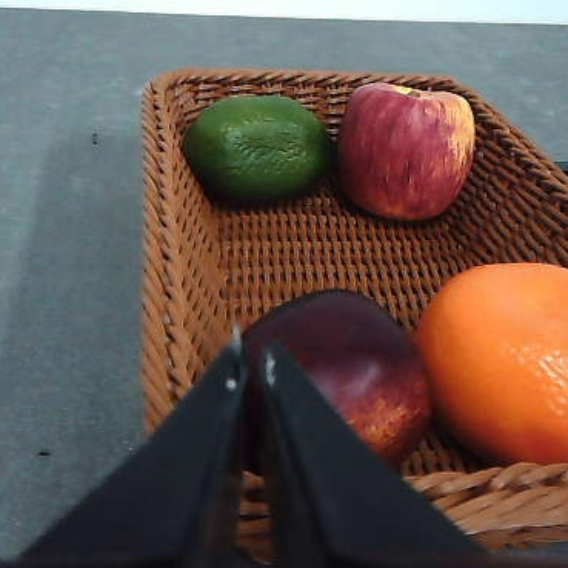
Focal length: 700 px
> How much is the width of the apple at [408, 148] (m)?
0.068
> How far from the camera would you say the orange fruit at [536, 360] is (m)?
0.217
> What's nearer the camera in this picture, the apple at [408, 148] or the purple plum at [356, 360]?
purple plum
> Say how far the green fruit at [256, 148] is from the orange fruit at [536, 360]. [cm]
17.9
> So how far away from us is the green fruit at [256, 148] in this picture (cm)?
35.5
